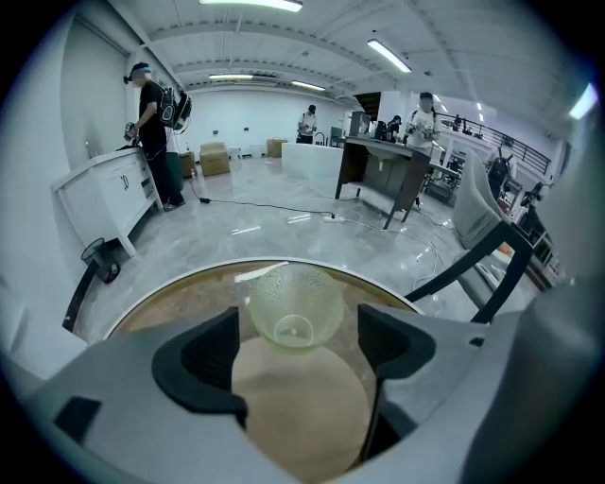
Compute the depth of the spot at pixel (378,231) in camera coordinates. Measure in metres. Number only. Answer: 1.24
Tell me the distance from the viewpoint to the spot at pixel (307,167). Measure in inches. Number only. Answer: 97
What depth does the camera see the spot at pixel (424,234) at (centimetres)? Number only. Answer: 127
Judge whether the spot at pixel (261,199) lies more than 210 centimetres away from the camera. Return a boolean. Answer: false
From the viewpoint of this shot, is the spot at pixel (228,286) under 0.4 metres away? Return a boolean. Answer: true
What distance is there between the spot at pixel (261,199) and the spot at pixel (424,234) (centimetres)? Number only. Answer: 190
